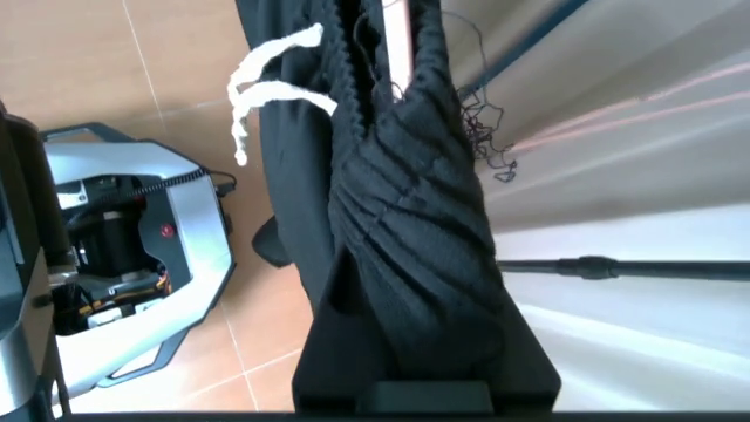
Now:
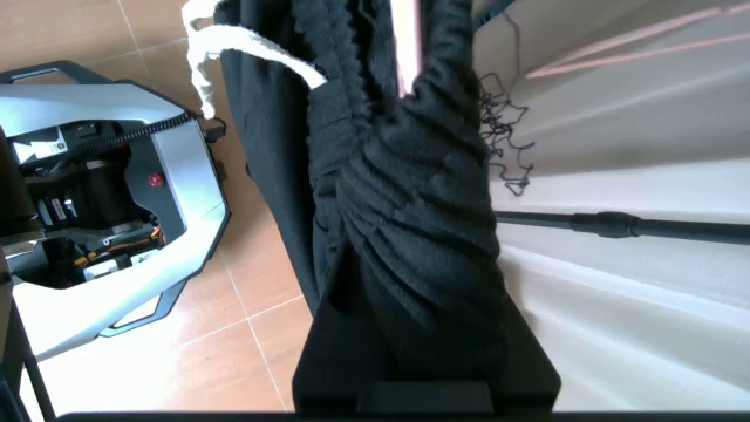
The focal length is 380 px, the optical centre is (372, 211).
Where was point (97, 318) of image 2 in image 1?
[97, 366]
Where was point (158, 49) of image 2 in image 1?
[178, 113]
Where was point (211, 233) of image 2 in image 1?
[216, 283]
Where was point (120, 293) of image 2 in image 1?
[121, 341]
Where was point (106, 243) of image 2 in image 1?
[111, 292]
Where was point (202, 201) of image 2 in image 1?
[209, 250]
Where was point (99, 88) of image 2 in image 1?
[122, 146]
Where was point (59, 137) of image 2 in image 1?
[81, 190]
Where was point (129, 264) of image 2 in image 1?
[133, 312]
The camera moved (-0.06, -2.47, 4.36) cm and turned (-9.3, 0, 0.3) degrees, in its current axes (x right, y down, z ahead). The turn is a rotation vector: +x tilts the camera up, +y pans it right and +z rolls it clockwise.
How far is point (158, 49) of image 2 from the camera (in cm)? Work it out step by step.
Same point in image 1: (178, 113)
Lens distortion: small
Without the rotation = (178, 113) rotated by (9.3, 0, -0.3) degrees = (166, 45)
Disparity in x = 166 - 158 = 8 px, too small to triangulate
Estimated depth: about 103.4 cm
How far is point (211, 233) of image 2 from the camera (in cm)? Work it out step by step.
Same point in image 1: (216, 283)
Lens distortion: small
Without the rotation = (216, 283) rotated by (9.3, 0, -0.3) degrees = (219, 221)
Disparity in y = 221 - 233 = -12 px
Pixels from centre = 221 - 211 = 10 px
Depth = (focal length * move down - pixels from centre * move ahead) / disparity = (380 * (-2.47) - 10 * 4.36) / (-12) = (-938.6 - 43.6) / (-12) = -982.2 / (-12) = 81.9 cm
